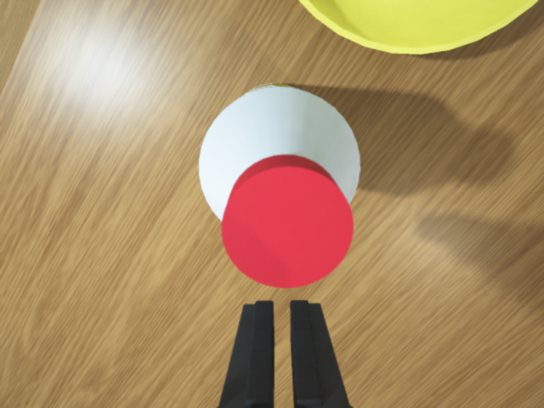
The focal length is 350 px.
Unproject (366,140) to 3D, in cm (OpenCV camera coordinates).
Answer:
(6.7, -4.5, 24.8)

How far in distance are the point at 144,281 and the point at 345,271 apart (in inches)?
6.42

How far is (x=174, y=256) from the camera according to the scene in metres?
0.277

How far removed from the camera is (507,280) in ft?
0.945

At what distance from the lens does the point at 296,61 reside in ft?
0.756

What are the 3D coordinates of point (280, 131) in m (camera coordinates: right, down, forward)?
(0.002, -0.021, 0.101)

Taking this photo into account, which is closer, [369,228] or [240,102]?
[240,102]

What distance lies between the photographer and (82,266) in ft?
0.916

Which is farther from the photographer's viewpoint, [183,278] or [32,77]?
[183,278]

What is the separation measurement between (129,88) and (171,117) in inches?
1.26

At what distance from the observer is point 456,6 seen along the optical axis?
202mm

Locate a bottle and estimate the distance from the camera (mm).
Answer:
[281,193], 77 mm

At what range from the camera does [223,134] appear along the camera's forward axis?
11.4 cm

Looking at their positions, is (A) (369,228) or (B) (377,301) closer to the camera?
(A) (369,228)

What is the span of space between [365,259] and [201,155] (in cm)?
19.4

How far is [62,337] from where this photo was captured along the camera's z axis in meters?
0.302

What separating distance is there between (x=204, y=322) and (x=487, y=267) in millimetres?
237

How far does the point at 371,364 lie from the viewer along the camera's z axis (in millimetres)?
316
